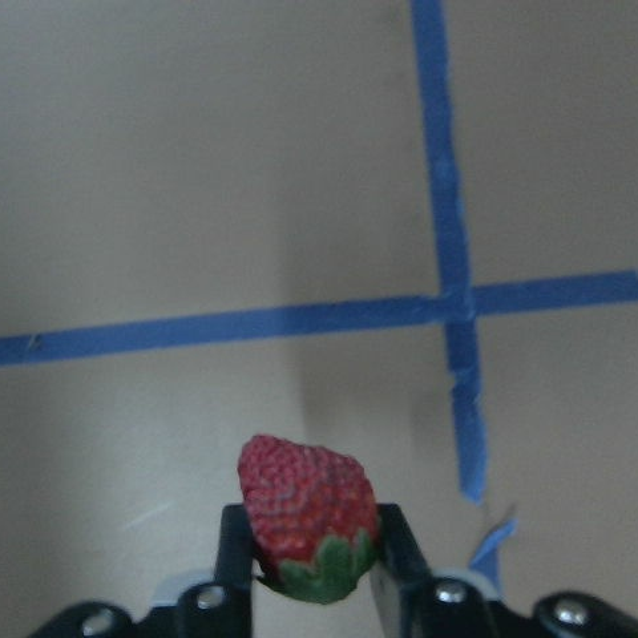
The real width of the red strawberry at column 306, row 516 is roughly 2.9 cm.
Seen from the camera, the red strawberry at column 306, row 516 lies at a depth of 13.6 cm.
